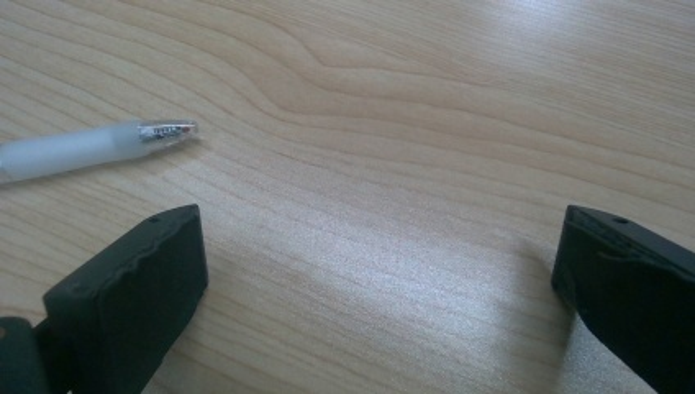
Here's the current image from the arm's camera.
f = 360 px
[INFO] viewer distance to the silver-and-frosted-white pen at pixel (89,148): 106 millimetres.
[INFO] distance from camera to point (17,314): 93 millimetres.
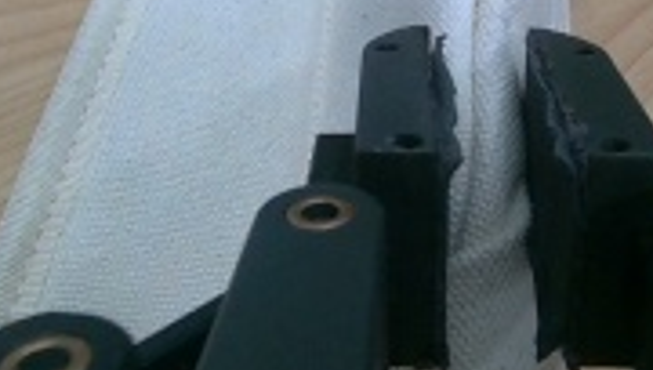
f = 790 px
[INFO] viewer distance to point (103,114): 179 millimetres.
[INFO] distance from camera to the pencil case at pixel (259,38): 193 millimetres.
